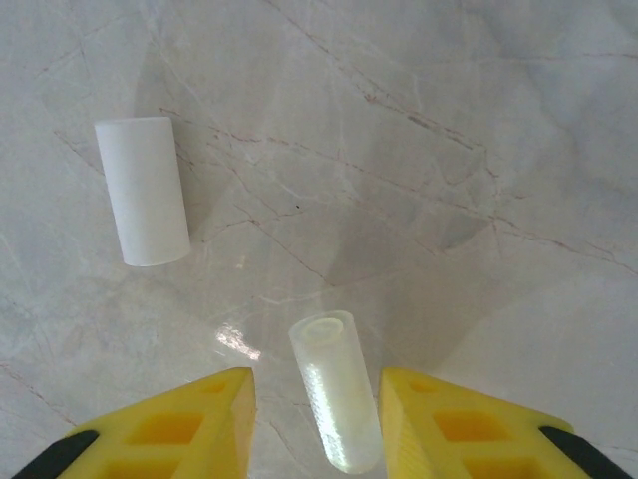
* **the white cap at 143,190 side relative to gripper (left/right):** left
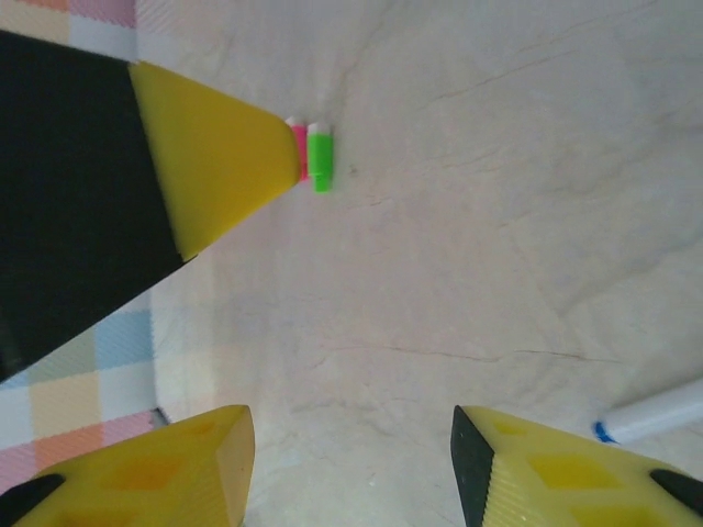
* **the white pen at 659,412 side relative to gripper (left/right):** right
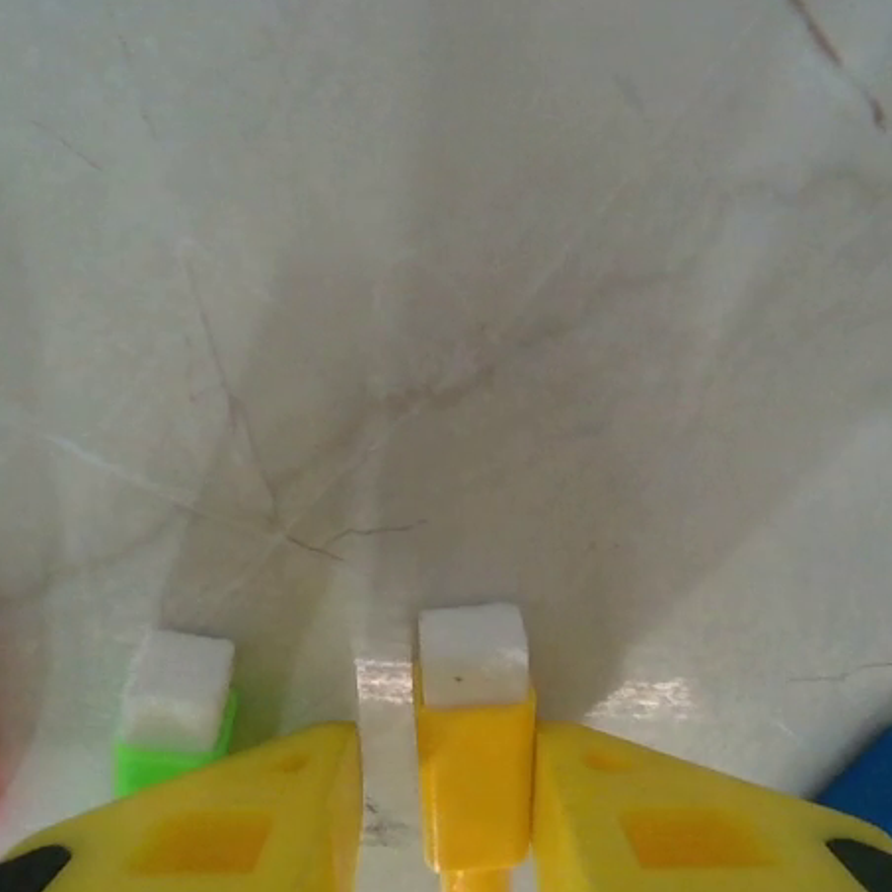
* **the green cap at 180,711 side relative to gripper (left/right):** left
